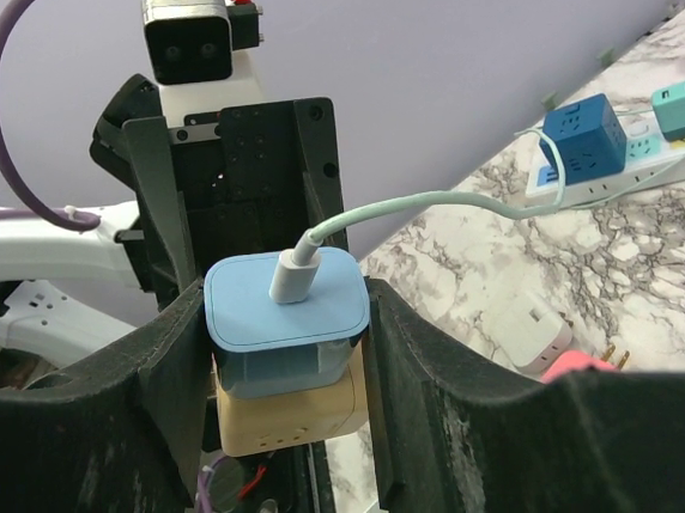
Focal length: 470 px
Would the dark blue cube at [585, 129] be narrow enough for fingers opened to 3 cm? Write 1 for yes and 0 for no.
0
As the frame is displayed, does the dark blue cube at [585, 129] sit down or up from the beige cube socket?
Up.
For the beige cube socket to reach the white power strip, which depth direction relative to the camera is needed: farther or closer?
Farther.
If someone dragged the beige cube socket to the white plug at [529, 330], would that drag bring the object closer to the camera or farther from it?
Farther.
Relative position in the image: is the beige cube socket right or left of the dark blue cube at [585, 129]?
Left.
